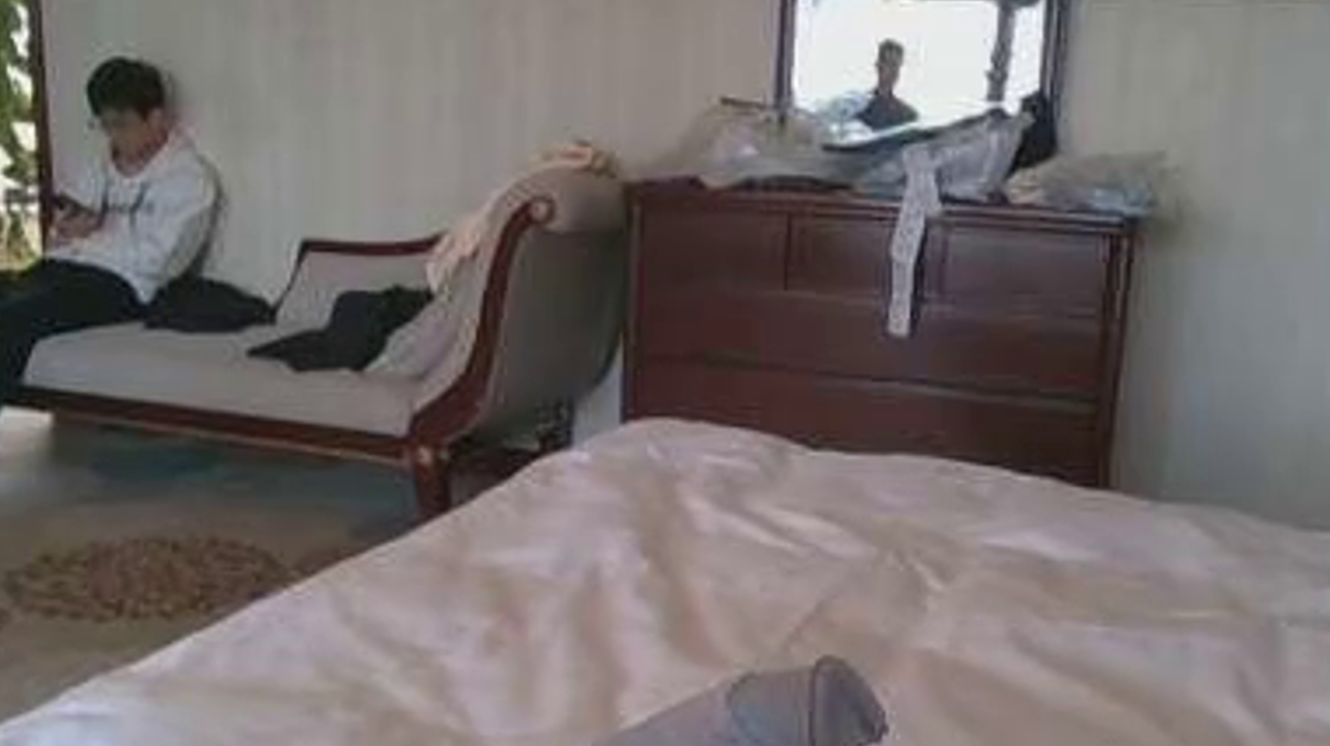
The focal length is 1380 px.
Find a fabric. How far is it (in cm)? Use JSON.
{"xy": [166, 204], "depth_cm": 403.1}
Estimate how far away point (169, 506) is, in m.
3.56
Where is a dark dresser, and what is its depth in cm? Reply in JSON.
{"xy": [754, 285], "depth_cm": 319.0}
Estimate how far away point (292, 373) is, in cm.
338.9
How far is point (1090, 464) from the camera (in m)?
3.04
